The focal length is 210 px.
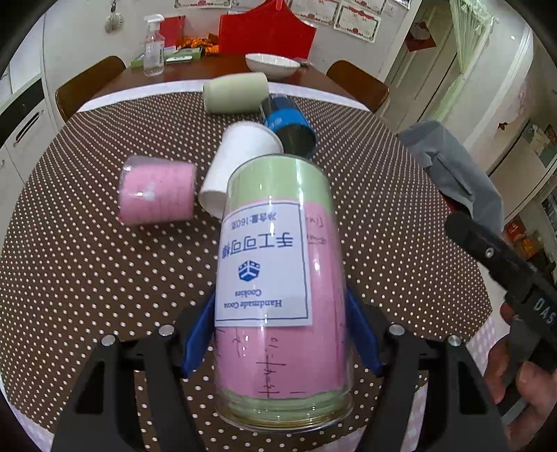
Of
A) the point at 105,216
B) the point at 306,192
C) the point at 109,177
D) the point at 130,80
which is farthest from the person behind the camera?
the point at 130,80

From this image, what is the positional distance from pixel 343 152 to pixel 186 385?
38.5 centimetres

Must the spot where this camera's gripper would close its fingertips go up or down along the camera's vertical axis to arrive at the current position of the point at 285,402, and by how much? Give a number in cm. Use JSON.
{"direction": "down", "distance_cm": 3.4}

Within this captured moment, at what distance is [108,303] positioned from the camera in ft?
0.465

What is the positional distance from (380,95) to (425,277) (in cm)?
74.7

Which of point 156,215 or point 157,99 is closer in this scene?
point 156,215

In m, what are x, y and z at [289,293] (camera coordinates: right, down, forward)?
(0.004, 0.025, 0.086)

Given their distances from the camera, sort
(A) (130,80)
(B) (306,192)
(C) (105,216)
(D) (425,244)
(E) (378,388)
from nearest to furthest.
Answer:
1. (B) (306,192)
2. (E) (378,388)
3. (C) (105,216)
4. (D) (425,244)
5. (A) (130,80)

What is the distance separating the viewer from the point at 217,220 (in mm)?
218

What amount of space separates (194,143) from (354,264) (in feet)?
0.883

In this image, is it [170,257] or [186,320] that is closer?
[186,320]

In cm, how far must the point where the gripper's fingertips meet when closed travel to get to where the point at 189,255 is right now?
10.5

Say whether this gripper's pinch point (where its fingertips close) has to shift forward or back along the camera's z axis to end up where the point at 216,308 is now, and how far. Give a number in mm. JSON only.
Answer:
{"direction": "back", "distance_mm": 32}

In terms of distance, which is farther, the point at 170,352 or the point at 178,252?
the point at 178,252

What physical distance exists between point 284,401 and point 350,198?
0.859 ft

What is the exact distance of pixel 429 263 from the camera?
0.835 feet

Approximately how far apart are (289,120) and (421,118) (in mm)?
2084

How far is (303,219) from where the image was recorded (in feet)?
0.337

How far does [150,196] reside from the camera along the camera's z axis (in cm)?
15.8

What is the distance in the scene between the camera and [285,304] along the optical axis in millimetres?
84

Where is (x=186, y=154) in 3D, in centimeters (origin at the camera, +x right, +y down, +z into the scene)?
(-12.8, -10.7, 26.0)

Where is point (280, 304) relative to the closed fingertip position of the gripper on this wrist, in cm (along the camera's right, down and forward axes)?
(0.0, -0.5, -4.6)

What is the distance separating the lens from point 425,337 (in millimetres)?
190

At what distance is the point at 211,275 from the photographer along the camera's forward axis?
18.5 cm

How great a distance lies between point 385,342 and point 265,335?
1.97 inches

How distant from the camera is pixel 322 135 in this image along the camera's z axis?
1.181ft

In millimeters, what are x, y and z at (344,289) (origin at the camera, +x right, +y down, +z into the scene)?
(32, 28, 100)
